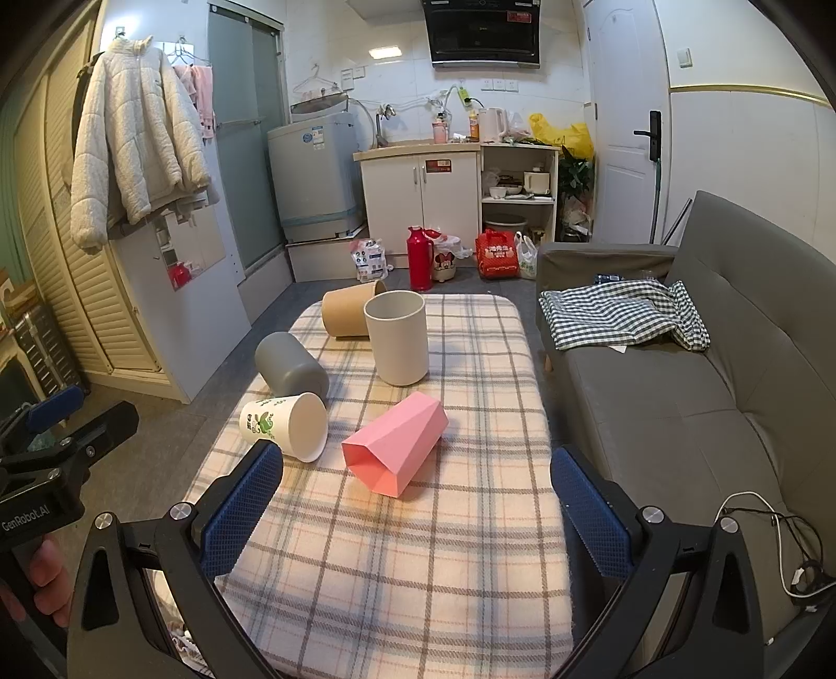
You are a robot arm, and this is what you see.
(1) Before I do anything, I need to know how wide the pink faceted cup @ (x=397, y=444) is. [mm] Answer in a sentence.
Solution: Edge to edge, the pink faceted cup @ (x=397, y=444) spans 60 mm.
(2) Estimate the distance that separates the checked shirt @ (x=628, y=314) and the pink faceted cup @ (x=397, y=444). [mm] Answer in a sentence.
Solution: Between the checked shirt @ (x=628, y=314) and the pink faceted cup @ (x=397, y=444), the distance is 825 mm.
